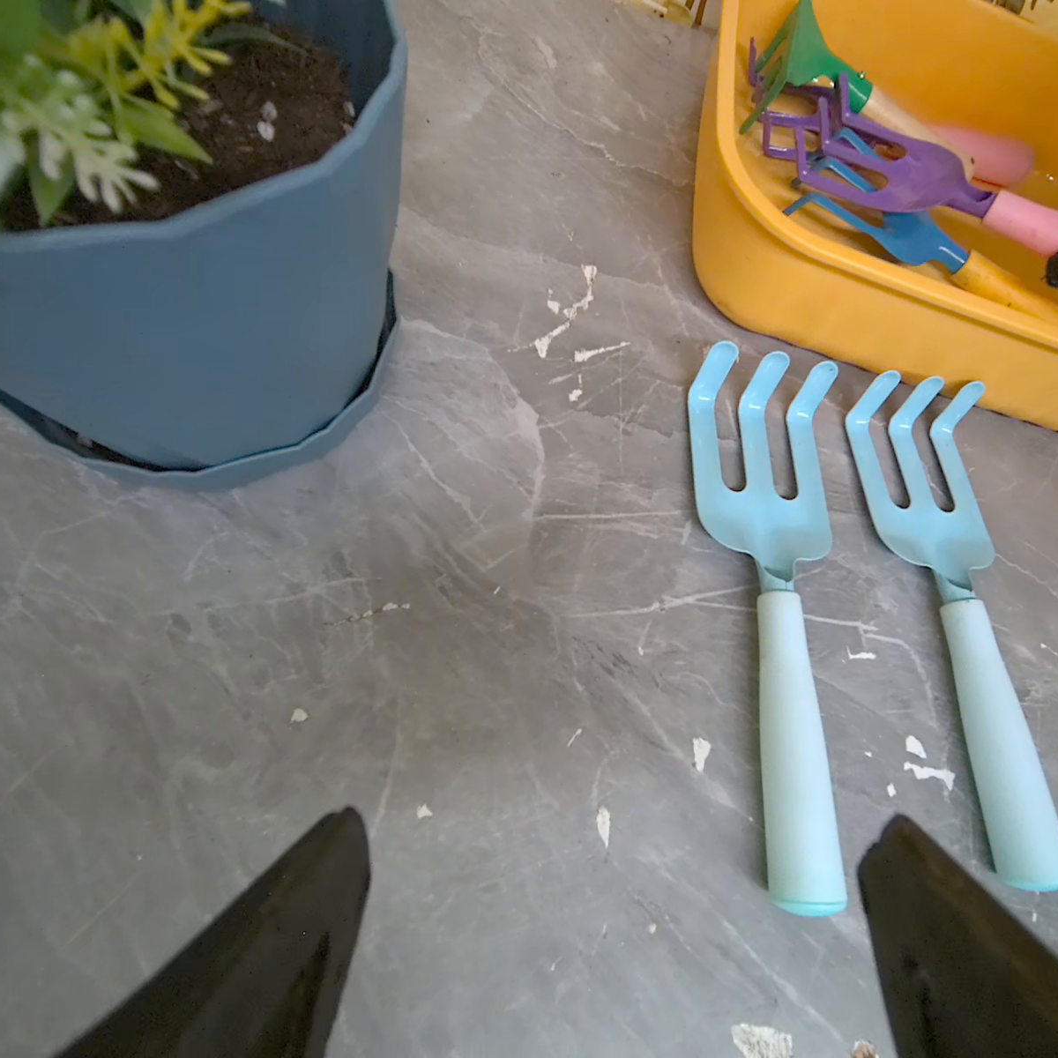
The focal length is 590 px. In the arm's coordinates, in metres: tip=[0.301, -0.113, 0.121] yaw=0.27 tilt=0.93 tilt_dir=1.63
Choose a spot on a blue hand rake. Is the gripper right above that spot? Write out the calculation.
Blue hand rake: pixel (769, 526)
Where the gripper would land: (514, 826)
Offset right in the image ≈ 0.103 m
Offset up in the image ≈ 0.109 m
Image right, in the arm's axes = (cos(yaw), sin(yaw)) = (cos(0.27), sin(0.27)) = (0.964, 0.267)
Image up, in the arm's axes = (-sin(yaw), cos(yaw)) = (-0.267, 0.964)
Move = offset right × image right + offset up × image up = 0.103 × (0.964, 0.267) + 0.109 × (-0.267, 0.964) = (0.070, 0.133) m
Target = tip + move = (0.301, -0.113) + (0.070, 0.133) = (0.371, 0.020) m
Distance to move = √(0.070² + 0.133²) = 0.150 m
Lined up (within 0.02 m)? 0.150 ≥ 0.02, so no
